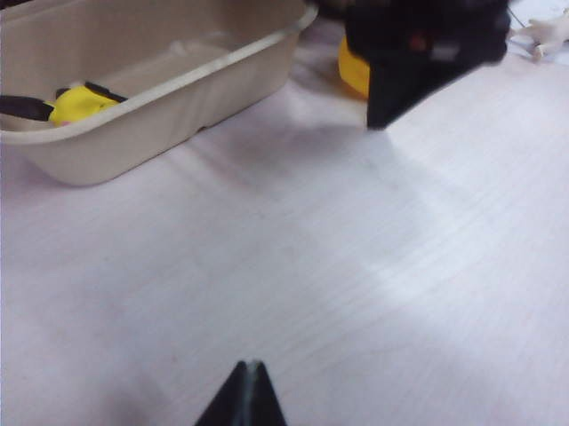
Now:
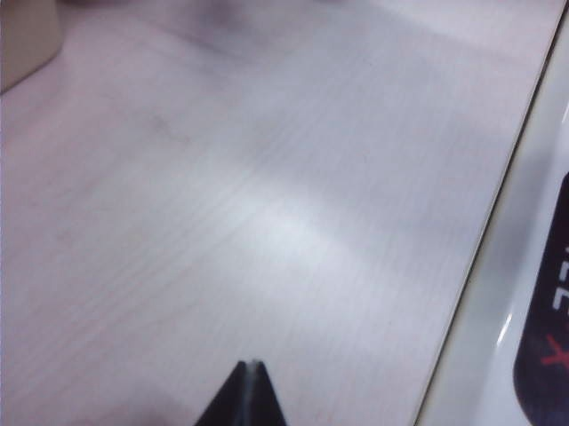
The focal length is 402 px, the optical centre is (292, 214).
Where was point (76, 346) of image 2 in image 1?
[298, 354]
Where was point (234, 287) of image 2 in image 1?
[440, 341]
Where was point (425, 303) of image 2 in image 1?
out of view
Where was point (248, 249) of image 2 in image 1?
[454, 307]
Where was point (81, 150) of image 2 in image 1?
[303, 177]
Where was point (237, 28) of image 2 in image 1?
[444, 90]
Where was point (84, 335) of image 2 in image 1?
[304, 346]
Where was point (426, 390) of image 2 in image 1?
out of view
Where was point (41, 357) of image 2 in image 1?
[268, 355]
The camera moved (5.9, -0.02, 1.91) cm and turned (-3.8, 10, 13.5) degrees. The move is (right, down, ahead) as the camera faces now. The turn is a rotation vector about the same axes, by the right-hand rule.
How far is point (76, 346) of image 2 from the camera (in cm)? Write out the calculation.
Match in image 1: (298, 354)
Lens distortion: small
Corrected for the turn = (298, 354) rotated by (3.8, -10, -13.5) degrees = (258, 329)
Disparity in x = 258 - 76 = 182 px
Pixels from centre = 258 - 292 = -34 px
Depth = (focal length * move right - pixels from centre * move ahead) / disparity = (402 * 5.9 - (-34) * 1.91) / 182 = (2371.8 - (-64.94)) / 182 = 2436.74 / 182 = 13.4 cm
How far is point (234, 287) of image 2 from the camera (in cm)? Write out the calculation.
Match in image 1: (440, 341)
Lens distortion: small
Corrected for the turn = (440, 341) rotated by (3.8, -10, -13.5) degrees = (384, 279)
Disparity in x = 384 - 234 = 150 px
Pixels from centre = 384 - 292 = 92 px
Depth = (focal length * move right - pixels from centre * move ahead) / disparity = (402 * 5.9 - 92 * 1.91) / 150 = (2371.8 - 175.72) / 150 = 2196.08 / 150 = 14.6 cm
